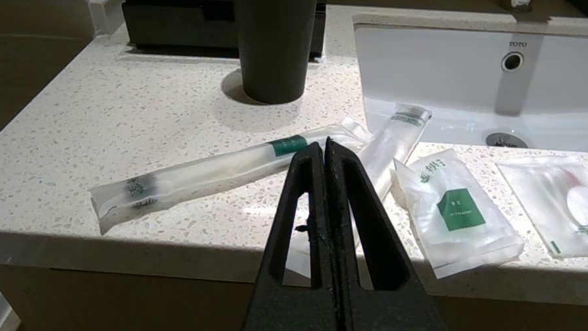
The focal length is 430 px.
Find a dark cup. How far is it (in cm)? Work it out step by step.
Location: (266, 60)
Opposite edges: (237, 32), (312, 29)
Apparent size = √((312 - 237)² + (32 - 29)²) = 75 px
Real size ≈ 6.4 cm
Distance from the camera = focal length · real size / apparent size = 430 · 6.4 / 75 = 36.7 cm
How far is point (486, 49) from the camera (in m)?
0.613
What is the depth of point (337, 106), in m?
0.412
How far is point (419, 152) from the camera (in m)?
0.357
